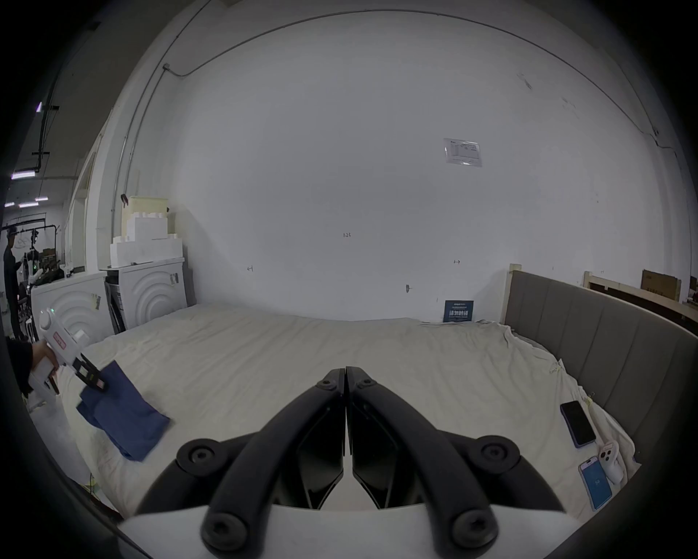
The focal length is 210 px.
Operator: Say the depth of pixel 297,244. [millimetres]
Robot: 860
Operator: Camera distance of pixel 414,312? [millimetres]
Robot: 805
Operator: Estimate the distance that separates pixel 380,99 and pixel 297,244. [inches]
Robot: 31.8
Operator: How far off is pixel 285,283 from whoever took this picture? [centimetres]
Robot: 88.6
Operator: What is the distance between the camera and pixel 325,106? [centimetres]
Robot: 77.7
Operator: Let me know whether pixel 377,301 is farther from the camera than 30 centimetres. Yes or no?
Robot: Yes.
